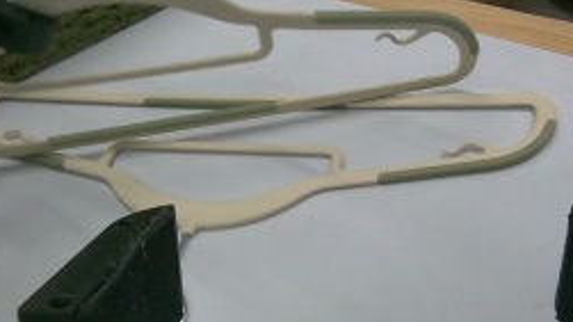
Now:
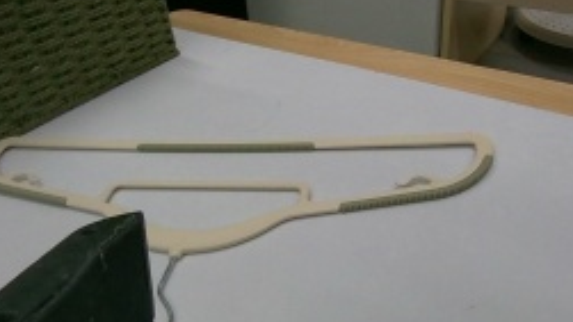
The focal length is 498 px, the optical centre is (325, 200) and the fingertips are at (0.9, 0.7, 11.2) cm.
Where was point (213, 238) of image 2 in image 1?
[231, 212]
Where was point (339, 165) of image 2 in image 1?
[376, 128]
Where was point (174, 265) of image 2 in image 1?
[187, 242]
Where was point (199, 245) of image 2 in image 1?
[216, 220]
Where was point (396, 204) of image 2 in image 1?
[443, 176]
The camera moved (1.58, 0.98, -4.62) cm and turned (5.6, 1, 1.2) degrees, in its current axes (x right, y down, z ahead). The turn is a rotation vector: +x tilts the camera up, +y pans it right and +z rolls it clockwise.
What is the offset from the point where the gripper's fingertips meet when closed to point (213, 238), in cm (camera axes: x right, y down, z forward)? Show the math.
Same point in image 1: (231, 212)
Lens distortion: small
Without the rotation = (231, 212) rotated by (-5.6, -1, -1.2) degrees = (222, 263)
Shift in y = 263 − 238 = 25 px
Pixels from centre = 263 − 200 = 63 px
Depth = (focal length × move down − pixels from centre × move ahead) / shift = (498 × 0.98 − 63 × (-4.62)) / 25 = (488.04 − (-291.06)) / 25 = 779.1 / 25 = 31.2 cm
Right of the camera = (x − centre x) × depth / focal length = (213 − 325) × 31.2 / 498 = -7.0 cm
Down from the camera = (y − centre y) × depth / focal length = (238 − 200) × 31.2 / 498 = 2.4 cm
From the fingertips = (right, down, depth) − fingertips = (-7.0, 2.4, 31.2) − (0.9, 0.7, 11.2) = (-7.9, 1.7, 20.0) cm
If I closed now, would that point be between the fingertips? no
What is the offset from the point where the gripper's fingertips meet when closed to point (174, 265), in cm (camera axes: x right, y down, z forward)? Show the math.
Same point in image 1: (187, 242)
Lens distortion: small
Without the rotation = (187, 242) rotated by (-5.6, -1, -1.2) degrees = (177, 295)
Shift in y = 295 − 265 = 30 px
Pixels from centre = 295 − 200 = 95 px
Depth = (focal length × move down − pixels from centre × move ahead) / shift = (498 × 0.98 − 95 × (-4.62)) / 30 = (488.04 − (-438.9)) / 30 = 926.94 / 30 = 30.9 cm
Right of the camera = (x − centre x) × depth / focal length = (174 − 325) × 30.9 / 498 = -9.4 cm
Down from the camera = (y − centre y) × depth / focal length = (265 − 200) × 30.9 / 498 = 4.0 cm
From the fingertips = (right, down, depth) − fingertips = (-9.4, 4.0, 30.9) − (0.9, 0.7, 11.2) = (-10.3, 3.3, 19.7) cm
If I closed now, would that point be between the fingertips? no
